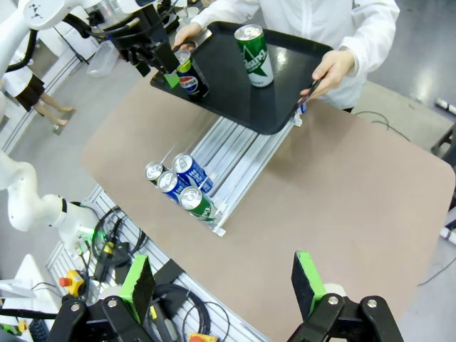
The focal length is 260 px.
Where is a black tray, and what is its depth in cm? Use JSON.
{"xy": [261, 110], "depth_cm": 51.1}
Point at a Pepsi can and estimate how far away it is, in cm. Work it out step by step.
Pixel: (169, 183)
Edges: (166, 193), (178, 175)
Size in pixels = √((178 − 166)² + (193 − 175)²) = 22 px
True size ≈ 4.9 cm
Distance = focal length × true size ÷ size in pixels = 260 × 4.9 ÷ 22 = 57.9 cm
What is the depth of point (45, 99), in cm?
243.0
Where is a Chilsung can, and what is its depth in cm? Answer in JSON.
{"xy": [249, 35], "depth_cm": 43.1}
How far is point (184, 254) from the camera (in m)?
0.636
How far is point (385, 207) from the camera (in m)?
0.531
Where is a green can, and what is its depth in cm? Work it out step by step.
Pixel: (194, 201)
Edges: (191, 213), (206, 196)
Size in pixels = √((206 − 191)² + (213 − 196)²) = 23 px
True size ≈ 4.8 cm
Distance = focal length × true size ÷ size in pixels = 260 × 4.8 ÷ 23 = 54.3 cm
